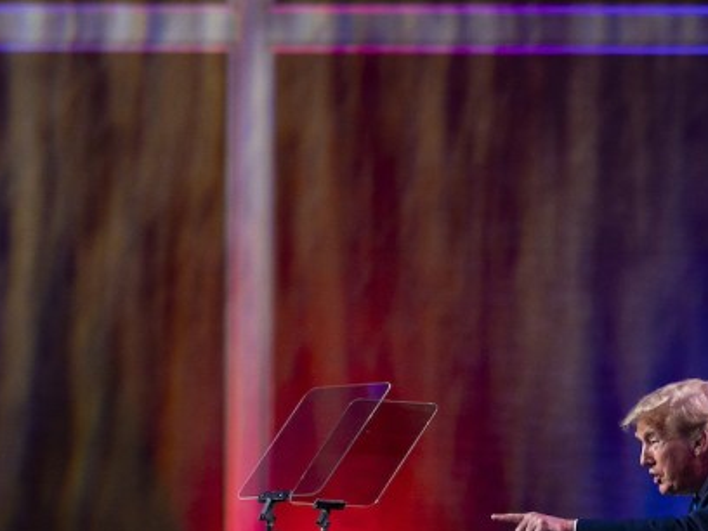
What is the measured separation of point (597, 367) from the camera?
1669 centimetres

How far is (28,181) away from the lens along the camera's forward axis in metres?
16.8

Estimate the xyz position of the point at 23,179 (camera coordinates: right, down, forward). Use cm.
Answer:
(-145, -38, 1675)

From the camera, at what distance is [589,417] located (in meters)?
16.7

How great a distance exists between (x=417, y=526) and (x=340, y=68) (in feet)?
6.69

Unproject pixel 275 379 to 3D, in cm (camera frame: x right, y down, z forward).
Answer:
(-35, 50, 1671)

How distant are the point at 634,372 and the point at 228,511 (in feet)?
6.15

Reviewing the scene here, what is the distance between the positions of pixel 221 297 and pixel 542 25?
1.85 m

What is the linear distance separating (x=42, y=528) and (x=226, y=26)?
2346 mm

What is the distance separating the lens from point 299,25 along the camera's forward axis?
55.0 feet

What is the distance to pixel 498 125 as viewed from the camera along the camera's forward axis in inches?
660

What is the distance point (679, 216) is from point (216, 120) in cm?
208

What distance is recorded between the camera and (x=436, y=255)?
54.9 feet

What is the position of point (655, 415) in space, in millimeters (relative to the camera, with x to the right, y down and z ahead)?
(616, 307, 7825)

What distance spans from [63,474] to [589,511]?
2.31 meters

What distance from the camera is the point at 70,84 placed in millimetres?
16792

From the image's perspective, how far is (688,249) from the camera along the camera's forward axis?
16.8m

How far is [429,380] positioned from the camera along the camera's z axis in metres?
16.7
